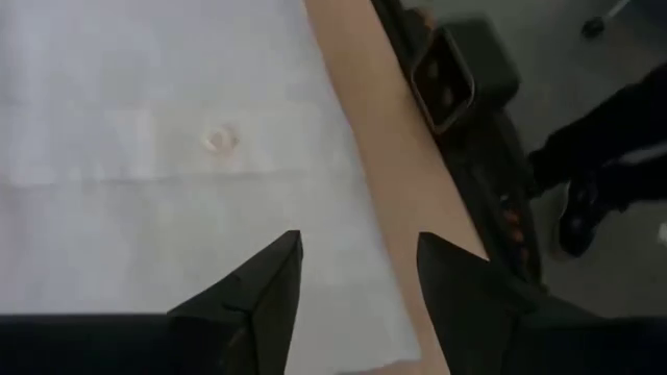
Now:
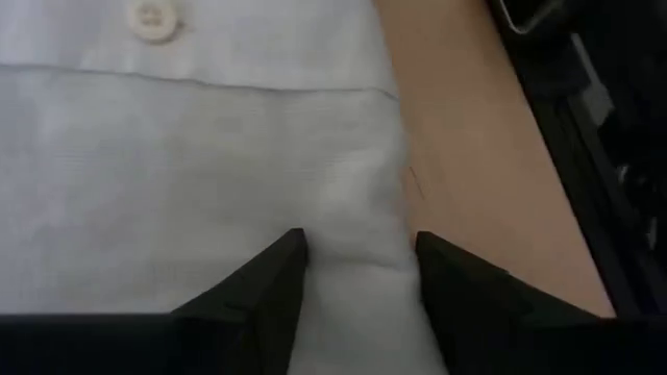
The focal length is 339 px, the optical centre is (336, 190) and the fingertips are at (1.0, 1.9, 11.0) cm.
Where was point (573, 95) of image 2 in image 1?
[472, 167]
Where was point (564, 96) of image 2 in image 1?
[469, 166]
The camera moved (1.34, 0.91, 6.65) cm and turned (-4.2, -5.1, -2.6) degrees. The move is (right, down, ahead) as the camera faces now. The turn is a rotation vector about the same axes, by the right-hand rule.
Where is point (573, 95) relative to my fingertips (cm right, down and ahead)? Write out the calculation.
Same point in image 1: (472, 167)
Lens distortion: small
Without the rotation = (472, 167) rotated by (4.2, 5.1, 2.6) degrees = (511, 148)
Parallax in x = 511 - 573 = -62 px
Pixels from centre = 511 - 336 = 175 px
Depth = (focal length * move right - pixels from centre * move ahead) / parallax = (339 * 1.34 - 175 * 6.65) / (-62) = (454.26 - 1163.75) / (-62) = -709.49 / (-62) = 11.4 cm
Right of the camera ~ 8.1 cm
Down from the camera ~ -3.3 cm
From the fingertips = (right, down, depth) - fingertips = (8.1, -3.3, 11.4) - (1.0, 1.9, 11.0) = (7.1, -5.2, 0.4) cm
Between the fingers? no
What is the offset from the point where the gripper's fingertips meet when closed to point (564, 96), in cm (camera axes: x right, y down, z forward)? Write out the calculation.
Same point in image 1: (469, 166)
Lens distortion: small
Without the rotation = (469, 166) rotated by (4.2, 5.1, 2.6) degrees = (508, 146)
Parallax in x = 508 - 564 = -56 px
Pixels from centre = 508 - 336 = 172 px
Depth = (focal length * move right - pixels from centre * move ahead) / parallax = (339 * 1.34 - 172 * 6.65) / (-56) = (454.26 - 1143.8) / (-56) = -689.54 / (-56) = 12.3 cm
Right of the camera = (x - centre x) * depth / focal length = (564 - 336) * 12.3 / 339 = 8.3 cm
Down from the camera = (y - centre y) * depth / focal length = (96 - 190) * 12.3 / 339 = -3.4 cm
From the fingertips = (right, down, depth) - fingertips = (8.3, -3.4, 12.3) - (1.0, 1.9, 11.0) = (7.3, -5.3, 1.3) cm
Between the fingers? no
